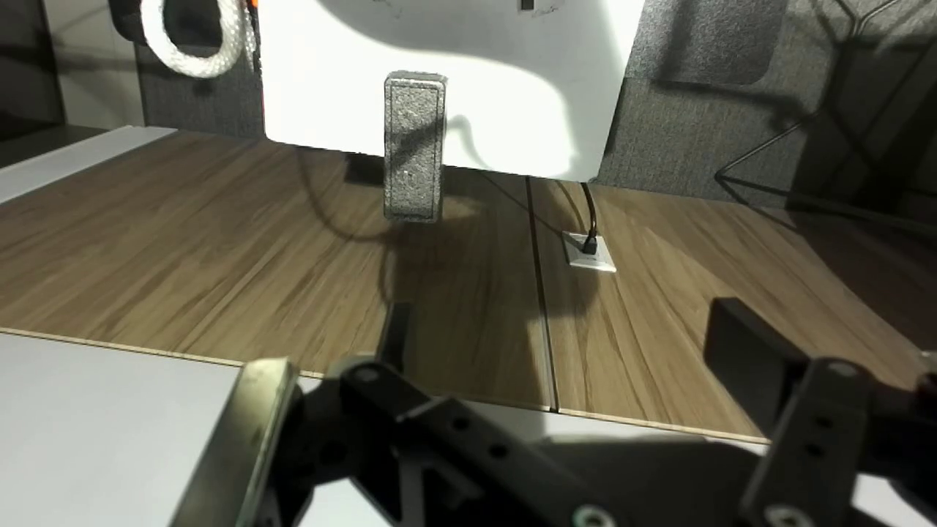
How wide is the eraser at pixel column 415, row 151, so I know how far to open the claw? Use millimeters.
47 mm
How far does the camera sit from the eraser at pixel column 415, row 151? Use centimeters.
43.5 cm
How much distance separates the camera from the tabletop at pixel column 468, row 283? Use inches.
32.5 in
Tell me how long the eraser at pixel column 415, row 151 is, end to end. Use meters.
0.122 m
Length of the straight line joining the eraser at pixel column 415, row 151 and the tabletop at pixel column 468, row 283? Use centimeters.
41.2 cm
